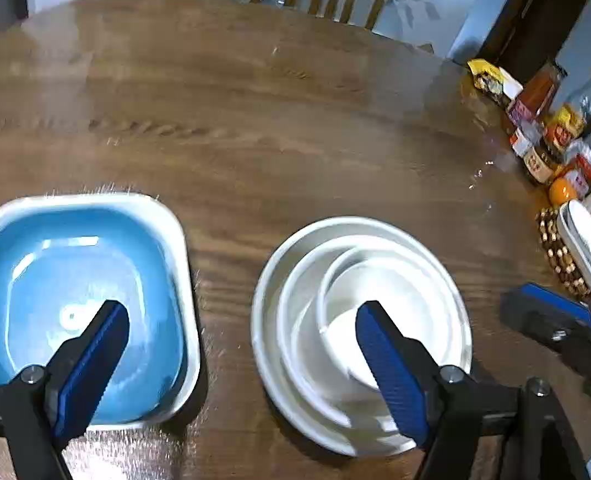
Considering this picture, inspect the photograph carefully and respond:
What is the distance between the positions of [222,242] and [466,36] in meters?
3.679

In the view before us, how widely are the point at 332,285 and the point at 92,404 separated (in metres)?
0.124

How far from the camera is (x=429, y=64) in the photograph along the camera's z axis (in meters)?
0.609

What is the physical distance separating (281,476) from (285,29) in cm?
58.4

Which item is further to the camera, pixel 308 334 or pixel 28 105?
pixel 28 105

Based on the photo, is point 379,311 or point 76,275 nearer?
point 379,311

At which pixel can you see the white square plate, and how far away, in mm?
(173, 237), 201 mm

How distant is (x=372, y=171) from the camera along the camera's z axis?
33.7 centimetres

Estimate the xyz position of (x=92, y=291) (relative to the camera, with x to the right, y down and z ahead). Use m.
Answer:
(-0.121, 0.033, 0.176)

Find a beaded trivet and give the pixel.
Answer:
(558, 252)

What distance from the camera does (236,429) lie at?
0.574 feet

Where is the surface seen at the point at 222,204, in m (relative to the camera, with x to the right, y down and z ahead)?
(-0.056, -0.027, 0.258)

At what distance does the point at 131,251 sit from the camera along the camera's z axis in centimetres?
18.8

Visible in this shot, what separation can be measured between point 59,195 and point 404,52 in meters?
0.663

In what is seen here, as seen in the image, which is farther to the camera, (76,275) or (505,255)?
(505,255)

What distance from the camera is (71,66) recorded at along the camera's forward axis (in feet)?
0.970

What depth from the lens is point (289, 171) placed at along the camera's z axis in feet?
0.982

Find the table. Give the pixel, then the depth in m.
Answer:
[245, 120], 0.321 m

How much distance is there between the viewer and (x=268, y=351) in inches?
6.01

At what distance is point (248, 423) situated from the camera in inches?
7.06
